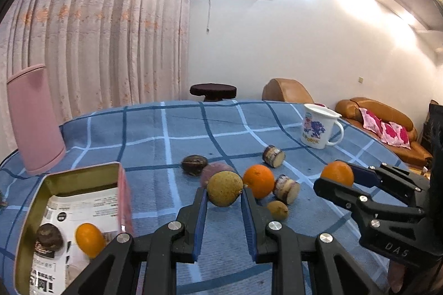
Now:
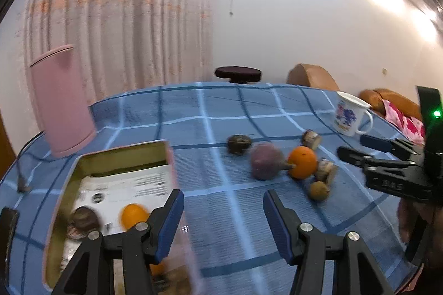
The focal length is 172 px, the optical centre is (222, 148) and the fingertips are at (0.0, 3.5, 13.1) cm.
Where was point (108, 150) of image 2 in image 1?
[70, 171]
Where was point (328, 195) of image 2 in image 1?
[288, 215]
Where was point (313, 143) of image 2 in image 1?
[275, 160]
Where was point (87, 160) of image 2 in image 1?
[53, 180]
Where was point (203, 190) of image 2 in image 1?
[154, 212]
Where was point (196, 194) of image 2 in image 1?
[148, 215]
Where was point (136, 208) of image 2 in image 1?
[90, 228]
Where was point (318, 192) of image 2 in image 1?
[275, 212]
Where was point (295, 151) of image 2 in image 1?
[249, 170]
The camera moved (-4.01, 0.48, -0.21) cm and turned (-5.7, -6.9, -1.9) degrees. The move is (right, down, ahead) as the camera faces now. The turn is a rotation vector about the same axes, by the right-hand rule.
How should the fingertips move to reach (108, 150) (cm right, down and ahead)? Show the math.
In image 1: (70, 171)
Lens distortion: too large to triangulate
Depth by eye ≈ 20.6 cm
Right of the camera ≈ -16.2 cm
Down from the camera ≈ 0.2 cm
From the fingertips = (right, down, depth) - fingertips = (-16.2, 0.2, 20.6) - (0.0, 3.5, 13.1) = (-16.2, -3.3, 7.5) cm
Is that point where the fingertips would close? no
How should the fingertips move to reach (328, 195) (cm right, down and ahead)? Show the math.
In image 1: (288, 215)
Lens distortion: too large to triangulate
Depth by eye ≈ 19.1 cm
Right of the camera ≈ 14.2 cm
Down from the camera ≈ 6.2 cm
From the fingertips = (right, down, depth) - fingertips = (14.2, 6.2, 19.1) - (0.0, 3.5, 13.1) = (14.2, 2.7, 6.0) cm
Is that point where the fingertips would close? no
